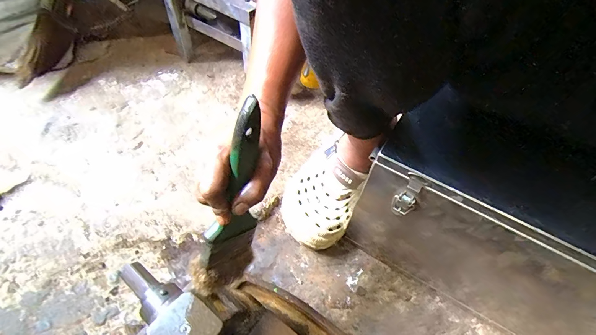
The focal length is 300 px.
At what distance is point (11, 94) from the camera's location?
67.1 centimetres

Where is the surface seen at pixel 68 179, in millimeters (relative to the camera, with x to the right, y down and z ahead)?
(-422, 22, 556)

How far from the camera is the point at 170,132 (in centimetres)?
60.7

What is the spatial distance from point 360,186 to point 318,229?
0.092 meters

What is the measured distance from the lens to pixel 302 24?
20.4cm

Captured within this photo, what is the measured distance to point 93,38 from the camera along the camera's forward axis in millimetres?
796

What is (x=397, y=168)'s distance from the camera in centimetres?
33.3

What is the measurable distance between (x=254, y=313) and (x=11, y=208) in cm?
48.3

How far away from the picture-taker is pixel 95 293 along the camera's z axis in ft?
1.448

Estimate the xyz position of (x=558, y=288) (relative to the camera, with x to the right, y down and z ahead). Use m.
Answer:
(0.277, 0.129, 0.322)

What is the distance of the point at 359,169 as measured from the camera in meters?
0.455

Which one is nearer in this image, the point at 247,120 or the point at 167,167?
the point at 247,120

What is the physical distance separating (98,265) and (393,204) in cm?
44.9

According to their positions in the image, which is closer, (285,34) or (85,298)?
(285,34)

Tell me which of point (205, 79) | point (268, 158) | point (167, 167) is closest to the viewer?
point (268, 158)

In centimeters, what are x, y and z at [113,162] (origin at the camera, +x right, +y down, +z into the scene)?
(-34.8, -1.0, 57.1)

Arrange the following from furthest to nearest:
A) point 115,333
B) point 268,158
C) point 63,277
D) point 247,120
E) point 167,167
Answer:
point 167,167
point 63,277
point 115,333
point 268,158
point 247,120

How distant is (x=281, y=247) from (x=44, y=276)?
0.357 m

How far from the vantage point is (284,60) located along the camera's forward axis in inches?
12.13

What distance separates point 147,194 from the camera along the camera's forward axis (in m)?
0.527

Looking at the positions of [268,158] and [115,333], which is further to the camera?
[115,333]

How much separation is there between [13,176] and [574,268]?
840mm

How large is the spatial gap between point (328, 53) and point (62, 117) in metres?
0.668
